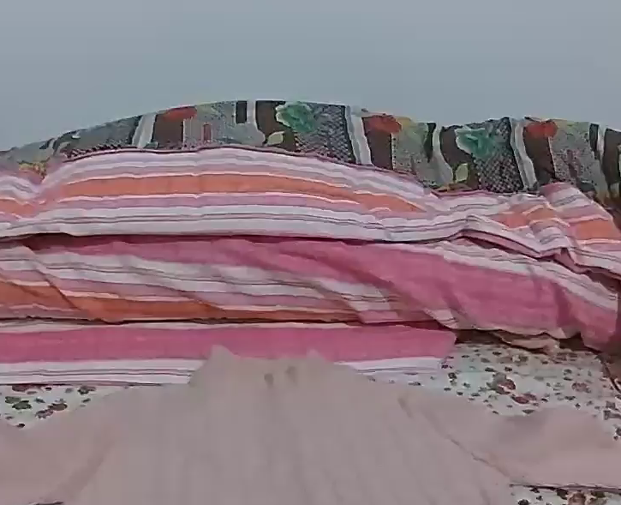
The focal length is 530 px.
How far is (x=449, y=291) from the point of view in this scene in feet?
2.141

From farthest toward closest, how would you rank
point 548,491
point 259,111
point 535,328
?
point 259,111 → point 535,328 → point 548,491

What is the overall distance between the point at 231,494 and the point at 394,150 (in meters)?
0.563

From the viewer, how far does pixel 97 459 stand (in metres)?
0.401

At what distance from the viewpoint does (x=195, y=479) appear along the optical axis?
0.397 m

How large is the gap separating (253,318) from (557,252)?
429 mm

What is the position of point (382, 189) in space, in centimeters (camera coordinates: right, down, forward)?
(9.9, -8.8, 71.0)

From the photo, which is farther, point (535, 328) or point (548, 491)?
point (535, 328)

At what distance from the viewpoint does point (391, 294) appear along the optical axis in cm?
64.7

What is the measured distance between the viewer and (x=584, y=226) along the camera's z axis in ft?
2.326

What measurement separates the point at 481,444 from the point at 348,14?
654mm

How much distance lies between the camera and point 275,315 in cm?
64.5

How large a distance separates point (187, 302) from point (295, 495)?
0.299 meters

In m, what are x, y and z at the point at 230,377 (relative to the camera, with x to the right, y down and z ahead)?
(-0.086, 0.136, 0.557)

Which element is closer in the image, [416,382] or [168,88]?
[416,382]

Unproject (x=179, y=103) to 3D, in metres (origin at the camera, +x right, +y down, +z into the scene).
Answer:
(-0.194, -0.245, 0.807)

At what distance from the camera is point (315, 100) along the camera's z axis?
823mm

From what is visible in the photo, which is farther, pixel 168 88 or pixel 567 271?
pixel 168 88

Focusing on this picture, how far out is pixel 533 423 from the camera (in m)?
0.486

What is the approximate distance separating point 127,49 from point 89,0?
0.113m

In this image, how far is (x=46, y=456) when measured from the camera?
392mm

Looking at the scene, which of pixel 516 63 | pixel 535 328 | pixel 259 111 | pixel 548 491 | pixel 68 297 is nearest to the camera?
pixel 548 491

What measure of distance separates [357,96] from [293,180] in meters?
0.253
